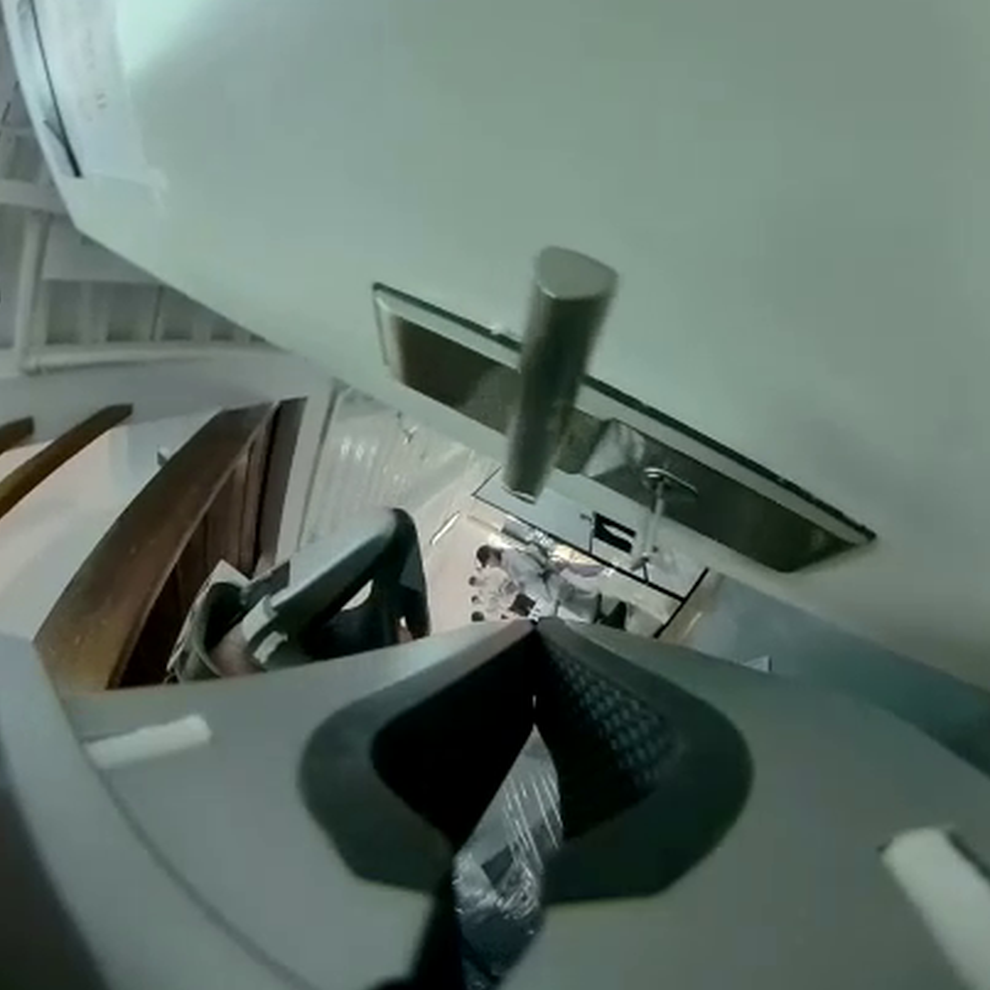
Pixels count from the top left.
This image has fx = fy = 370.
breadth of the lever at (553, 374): 0.020 m.
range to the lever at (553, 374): 0.108 m.
